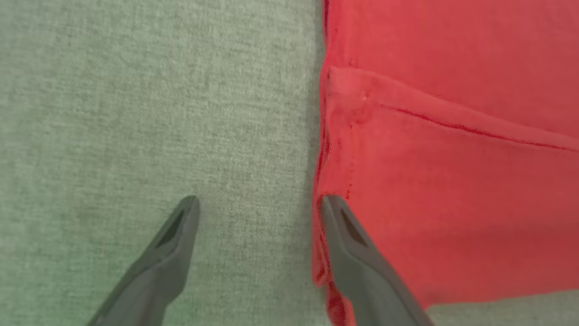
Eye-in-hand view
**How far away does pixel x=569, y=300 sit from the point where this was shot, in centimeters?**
14.8 centimeters.

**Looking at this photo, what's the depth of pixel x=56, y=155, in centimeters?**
8.6 centimeters or so.

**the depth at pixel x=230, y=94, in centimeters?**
Roughly 10.9 centimeters.

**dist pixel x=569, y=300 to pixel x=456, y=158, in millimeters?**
approx 94 millimeters

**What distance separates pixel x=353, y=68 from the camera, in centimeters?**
Roughly 12.6 centimeters from the viewpoint.

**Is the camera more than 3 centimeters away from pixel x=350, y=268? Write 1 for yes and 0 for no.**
1

